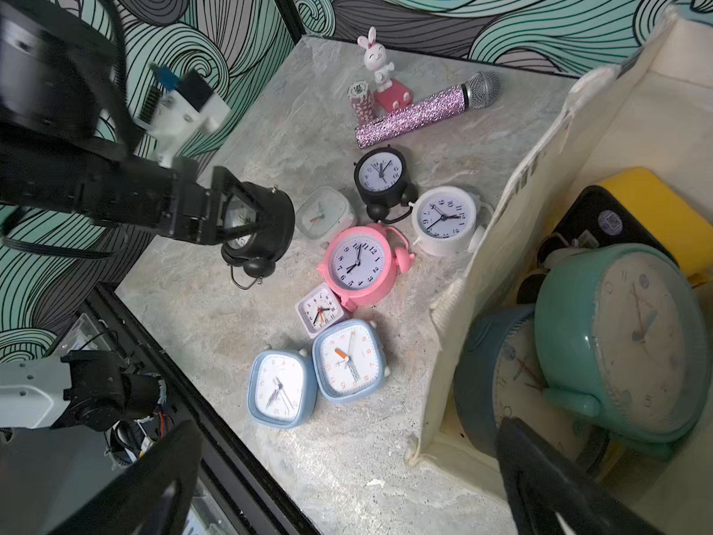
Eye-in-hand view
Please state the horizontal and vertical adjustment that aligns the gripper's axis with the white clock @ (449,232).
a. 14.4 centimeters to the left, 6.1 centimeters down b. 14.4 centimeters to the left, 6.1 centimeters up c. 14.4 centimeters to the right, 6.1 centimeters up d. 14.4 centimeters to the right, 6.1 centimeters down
d
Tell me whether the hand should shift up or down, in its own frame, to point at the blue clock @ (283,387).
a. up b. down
b
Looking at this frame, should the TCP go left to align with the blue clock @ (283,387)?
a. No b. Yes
b
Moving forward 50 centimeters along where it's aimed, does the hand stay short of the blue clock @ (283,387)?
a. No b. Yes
a
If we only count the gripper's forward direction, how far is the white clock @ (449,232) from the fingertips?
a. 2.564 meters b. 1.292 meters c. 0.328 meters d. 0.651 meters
c
